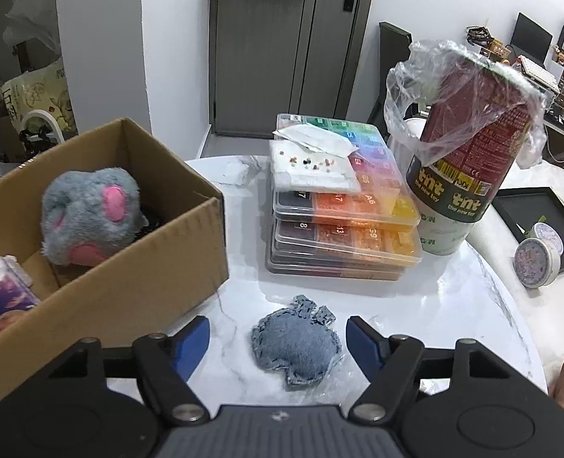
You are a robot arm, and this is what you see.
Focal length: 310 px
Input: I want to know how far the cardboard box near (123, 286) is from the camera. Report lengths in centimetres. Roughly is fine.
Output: 15 centimetres.
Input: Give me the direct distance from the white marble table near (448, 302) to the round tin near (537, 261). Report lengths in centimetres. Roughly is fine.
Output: 60 centimetres.
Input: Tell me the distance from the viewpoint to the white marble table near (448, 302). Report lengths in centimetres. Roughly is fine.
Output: 27 centimetres.
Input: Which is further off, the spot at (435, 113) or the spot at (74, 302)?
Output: The spot at (435, 113).
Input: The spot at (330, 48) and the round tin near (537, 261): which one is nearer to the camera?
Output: The round tin near (537, 261).
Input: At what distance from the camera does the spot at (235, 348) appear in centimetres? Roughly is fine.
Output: 22 centimetres.
